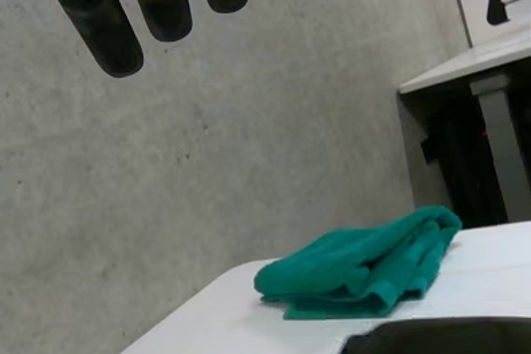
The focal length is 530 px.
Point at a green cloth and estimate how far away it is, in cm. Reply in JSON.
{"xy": [354, 271], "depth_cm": 55.2}
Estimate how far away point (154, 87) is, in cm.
85.3
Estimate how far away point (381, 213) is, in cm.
148.2
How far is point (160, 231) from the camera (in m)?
0.816
